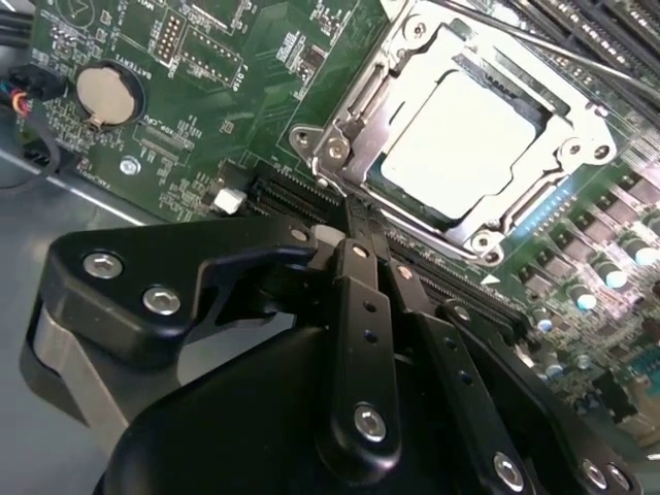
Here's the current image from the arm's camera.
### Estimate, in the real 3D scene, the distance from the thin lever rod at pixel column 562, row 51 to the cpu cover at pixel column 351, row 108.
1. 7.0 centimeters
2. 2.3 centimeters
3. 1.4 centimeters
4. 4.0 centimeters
1.

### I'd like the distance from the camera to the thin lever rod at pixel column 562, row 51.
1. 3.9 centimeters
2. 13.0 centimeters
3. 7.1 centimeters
2.

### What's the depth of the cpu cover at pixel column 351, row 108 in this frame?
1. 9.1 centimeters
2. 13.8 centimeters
2.

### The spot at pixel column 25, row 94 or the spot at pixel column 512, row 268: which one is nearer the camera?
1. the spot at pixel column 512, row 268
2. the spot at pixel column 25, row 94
2.

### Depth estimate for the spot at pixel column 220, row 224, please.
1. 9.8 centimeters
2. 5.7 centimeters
1.

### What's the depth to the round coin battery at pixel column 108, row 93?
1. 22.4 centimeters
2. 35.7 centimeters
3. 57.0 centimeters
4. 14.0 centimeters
4.

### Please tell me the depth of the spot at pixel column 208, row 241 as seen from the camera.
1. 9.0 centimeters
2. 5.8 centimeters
1.

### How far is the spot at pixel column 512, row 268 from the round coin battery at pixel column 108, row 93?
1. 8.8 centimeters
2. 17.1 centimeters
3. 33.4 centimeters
2.

